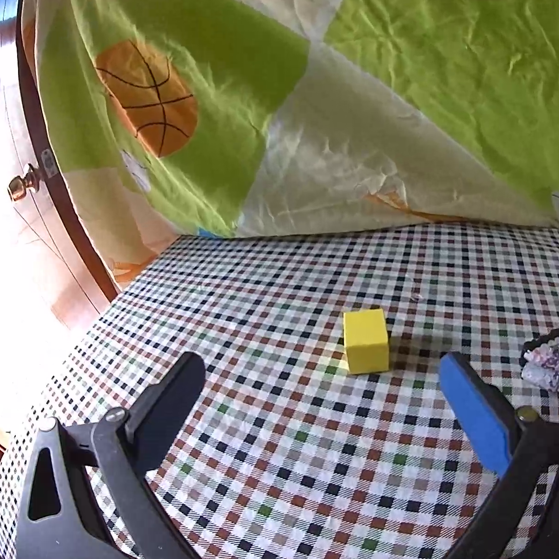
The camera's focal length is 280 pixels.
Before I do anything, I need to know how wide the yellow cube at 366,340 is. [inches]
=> Best guess: 1 in.
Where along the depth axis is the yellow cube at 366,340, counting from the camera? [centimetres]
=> It's roughly 15 cm from the lens.
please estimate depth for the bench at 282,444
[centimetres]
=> Maybe 14 cm.
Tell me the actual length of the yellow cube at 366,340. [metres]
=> Around 0.04 m long.
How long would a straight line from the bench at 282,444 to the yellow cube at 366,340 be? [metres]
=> I get 0.08 m.
